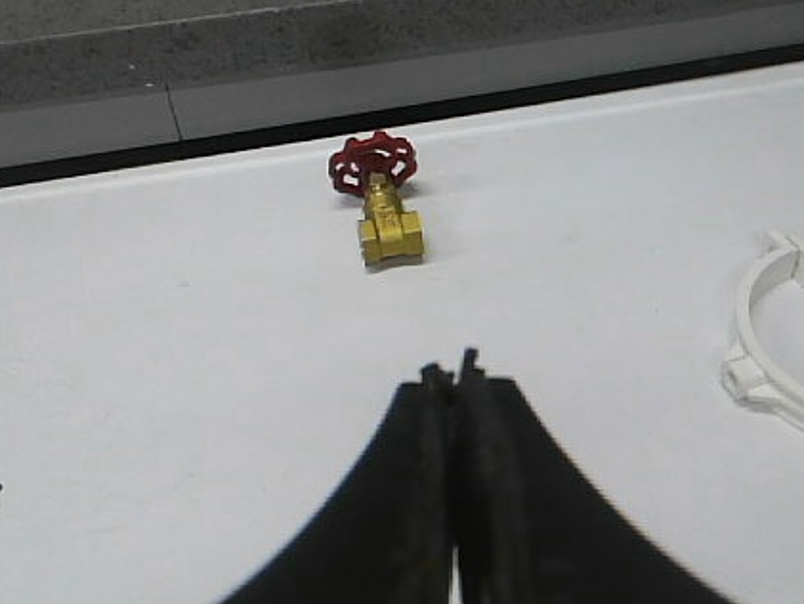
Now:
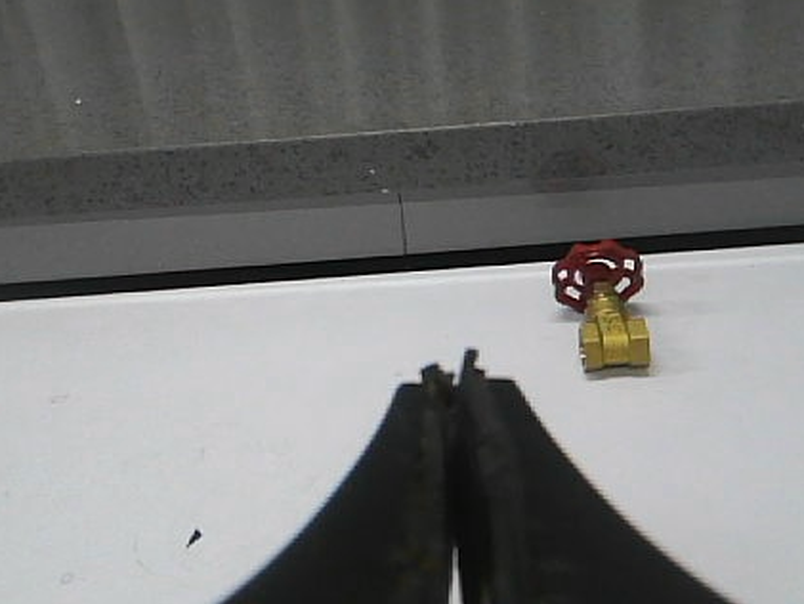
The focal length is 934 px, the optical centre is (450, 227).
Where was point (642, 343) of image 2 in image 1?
[415, 235]
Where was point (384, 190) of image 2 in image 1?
[148, 83]
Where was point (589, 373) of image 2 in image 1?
[369, 266]
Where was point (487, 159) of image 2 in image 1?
[254, 47]
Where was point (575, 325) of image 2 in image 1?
[354, 214]
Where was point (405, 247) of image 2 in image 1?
[178, 133]
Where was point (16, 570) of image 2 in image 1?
out of view
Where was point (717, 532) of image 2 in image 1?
hidden
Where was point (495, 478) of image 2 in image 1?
on the gripper
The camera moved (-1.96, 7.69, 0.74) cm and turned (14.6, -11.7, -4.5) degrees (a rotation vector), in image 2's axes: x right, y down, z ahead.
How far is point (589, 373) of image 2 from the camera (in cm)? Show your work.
Match in image 1: (369, 266)
Lens distortion: small
Without the rotation = (369, 266) rotated by (-14.6, 11.7, 4.5) degrees = (549, 514)
Parallax in y = 514 − 373 = 141 px
Pixels from centre = 514 − 227 = 287 px
Depth = (focal length × move down − pixels from centre × move ahead) ÷ parallax = (934 × 7.69 − 287 × 0.74) ÷ 141 = (7182.46 − 212.38) ÷ 141 = 6970.08 ÷ 141 = 49.4 cm
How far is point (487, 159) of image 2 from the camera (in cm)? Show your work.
Match in image 1: (254, 47)
Lens distortion: small
Without the rotation = (254, 47) rotated by (-14.6, 11.7, 4.5) degrees = (455, 282)
Parallax in y = 282 − 159 = 123 px
Pixels from centre = 282 − 227 = 55 px
Depth = (focal length × move down − pixels from centre × move ahead) ÷ parallax = (934 × 7.69 − 55 × 0.74) ÷ 123 = (7182.46 − 40.7) ÷ 123 = 7141.76 ÷ 123 = 58.1 cm
